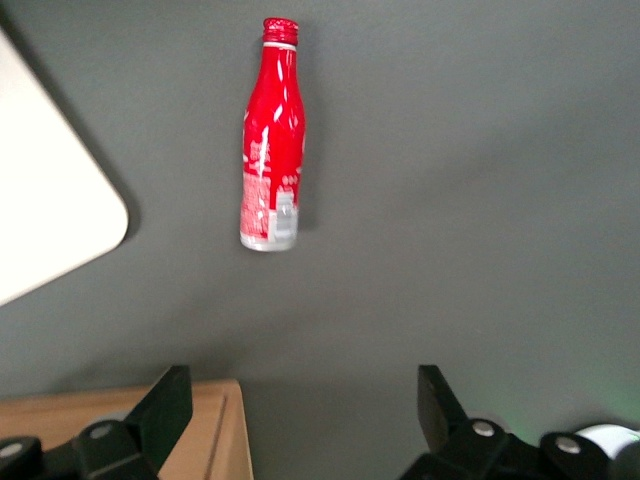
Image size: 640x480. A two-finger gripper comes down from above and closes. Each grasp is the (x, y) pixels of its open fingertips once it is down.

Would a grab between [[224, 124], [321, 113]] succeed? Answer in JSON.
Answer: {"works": true}

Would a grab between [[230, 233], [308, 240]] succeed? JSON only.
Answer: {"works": false, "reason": "off_balance"}

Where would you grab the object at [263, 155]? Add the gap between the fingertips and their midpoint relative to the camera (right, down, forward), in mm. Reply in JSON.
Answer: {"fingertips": [[231, 136], [315, 143]], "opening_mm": 74, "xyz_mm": [-44, -89, 339]}

